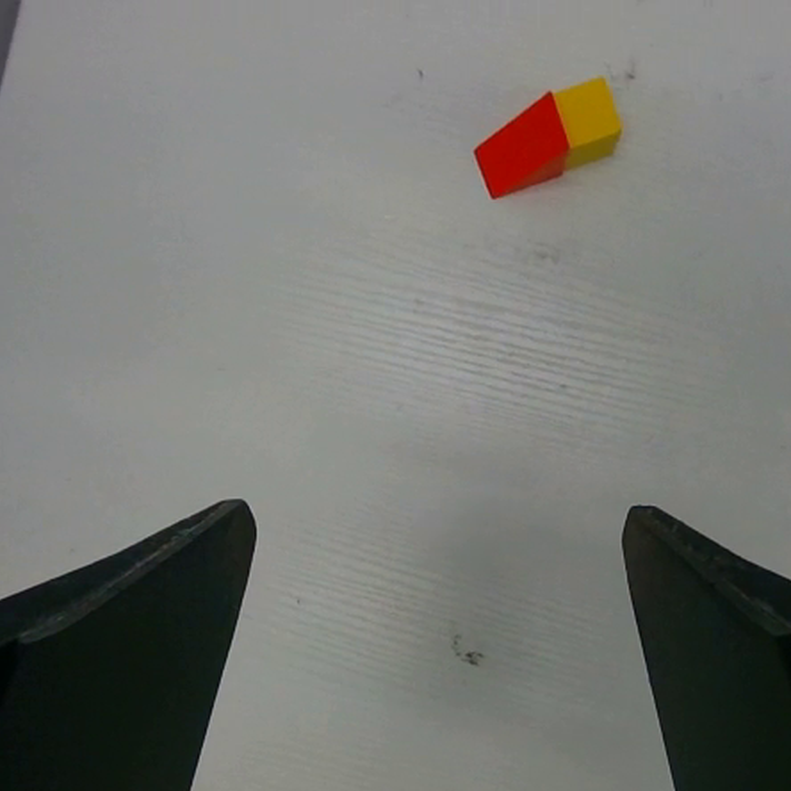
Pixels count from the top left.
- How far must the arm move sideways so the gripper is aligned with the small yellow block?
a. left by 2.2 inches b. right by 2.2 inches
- b. right by 2.2 inches
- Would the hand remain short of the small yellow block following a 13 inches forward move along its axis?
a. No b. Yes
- a. No
